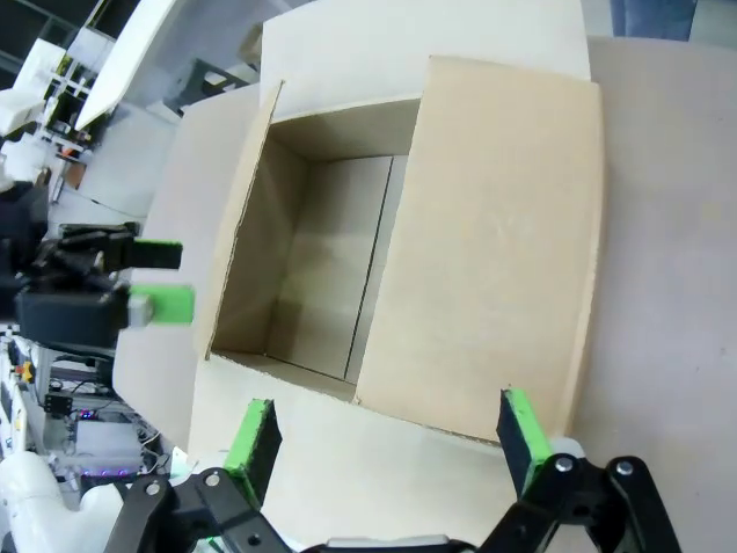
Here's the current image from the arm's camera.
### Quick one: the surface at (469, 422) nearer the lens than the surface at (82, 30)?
Yes

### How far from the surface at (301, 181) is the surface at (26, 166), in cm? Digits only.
512.1

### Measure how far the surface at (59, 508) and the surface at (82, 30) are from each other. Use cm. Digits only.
494.7

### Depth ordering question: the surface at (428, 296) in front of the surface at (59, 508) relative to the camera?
Yes

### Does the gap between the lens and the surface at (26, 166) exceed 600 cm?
No

